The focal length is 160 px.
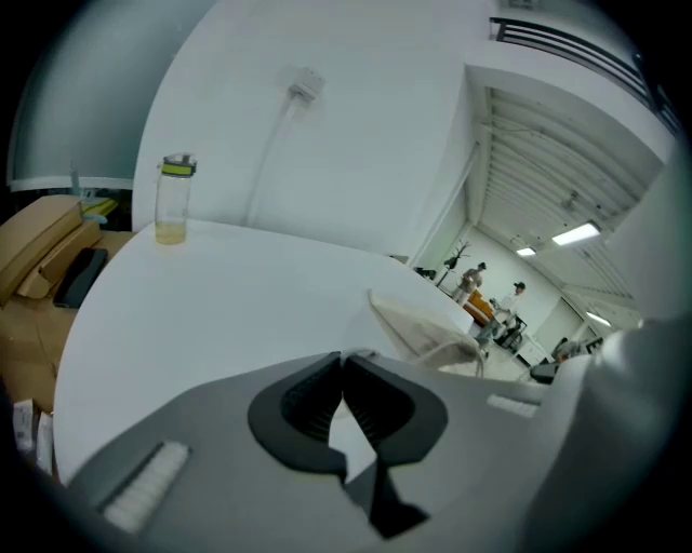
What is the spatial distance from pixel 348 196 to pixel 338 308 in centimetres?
59.5

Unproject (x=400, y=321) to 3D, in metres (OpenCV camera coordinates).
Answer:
(0.129, 0.109, 0.343)

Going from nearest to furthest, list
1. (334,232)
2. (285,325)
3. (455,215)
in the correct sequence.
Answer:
1. (285,325)
2. (334,232)
3. (455,215)

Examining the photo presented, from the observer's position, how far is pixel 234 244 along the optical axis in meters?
0.357

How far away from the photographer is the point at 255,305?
0.770ft

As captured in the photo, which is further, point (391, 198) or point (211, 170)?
point (391, 198)

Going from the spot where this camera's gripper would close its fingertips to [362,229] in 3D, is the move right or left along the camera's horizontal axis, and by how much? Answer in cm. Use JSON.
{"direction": "right", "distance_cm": 11.4}

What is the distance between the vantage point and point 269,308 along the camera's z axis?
0.795 ft

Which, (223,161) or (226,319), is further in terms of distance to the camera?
(223,161)

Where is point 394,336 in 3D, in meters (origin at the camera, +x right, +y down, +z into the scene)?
(0.103, 0.127, 0.303)

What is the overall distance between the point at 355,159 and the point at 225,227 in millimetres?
575

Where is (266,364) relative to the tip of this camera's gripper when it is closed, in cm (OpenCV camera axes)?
(-9.5, 5.3, 5.4)

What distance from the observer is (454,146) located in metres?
1.072

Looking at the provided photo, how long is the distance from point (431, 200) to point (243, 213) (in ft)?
5.148

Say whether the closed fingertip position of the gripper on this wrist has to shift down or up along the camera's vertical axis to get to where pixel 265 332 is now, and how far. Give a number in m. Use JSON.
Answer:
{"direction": "down", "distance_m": 0.028}

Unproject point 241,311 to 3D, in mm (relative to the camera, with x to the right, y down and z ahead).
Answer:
(-145, 57, 211)

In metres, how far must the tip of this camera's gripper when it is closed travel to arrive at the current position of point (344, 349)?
0.136

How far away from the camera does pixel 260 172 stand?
0.434 meters

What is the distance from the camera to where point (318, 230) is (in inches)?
28.86

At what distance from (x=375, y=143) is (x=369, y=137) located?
54 millimetres

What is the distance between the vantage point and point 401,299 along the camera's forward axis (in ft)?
1.592

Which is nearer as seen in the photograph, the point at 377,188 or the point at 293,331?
the point at 293,331

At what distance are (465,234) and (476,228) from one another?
0.729 metres

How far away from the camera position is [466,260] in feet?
15.619

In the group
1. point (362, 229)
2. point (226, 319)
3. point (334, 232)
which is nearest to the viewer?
point (226, 319)

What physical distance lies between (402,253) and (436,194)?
0.679 meters

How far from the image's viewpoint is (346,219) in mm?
810
